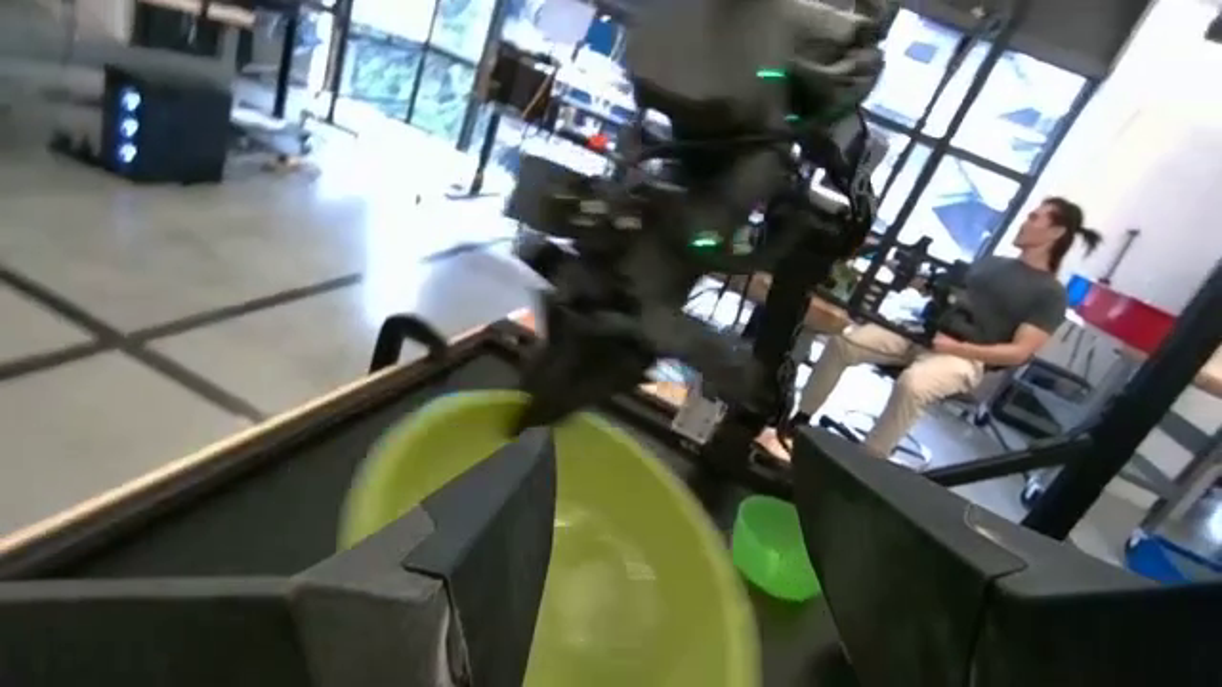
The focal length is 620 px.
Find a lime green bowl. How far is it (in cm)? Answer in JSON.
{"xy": [787, 582], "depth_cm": 62.7}
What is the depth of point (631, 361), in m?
0.308
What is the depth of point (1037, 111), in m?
3.774
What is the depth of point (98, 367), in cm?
201.4
